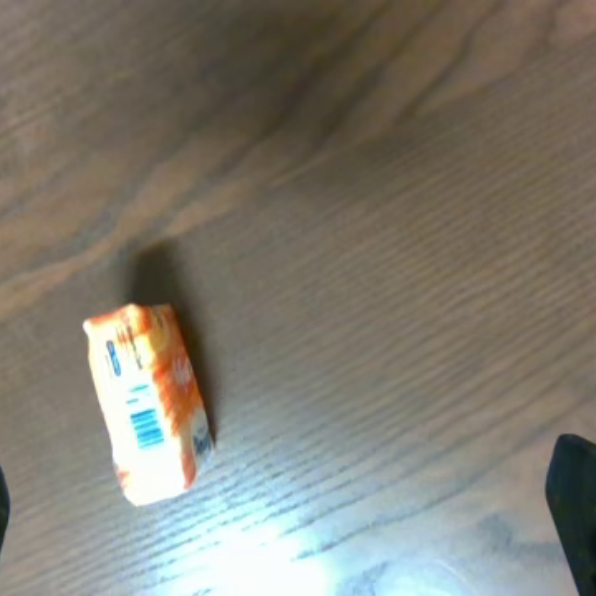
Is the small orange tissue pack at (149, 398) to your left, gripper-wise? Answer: Yes
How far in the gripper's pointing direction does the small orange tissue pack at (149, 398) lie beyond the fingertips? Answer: Around 0.098 m
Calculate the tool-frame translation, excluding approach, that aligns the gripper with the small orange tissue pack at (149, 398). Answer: Left: 0.045 m and down: 0.050 m
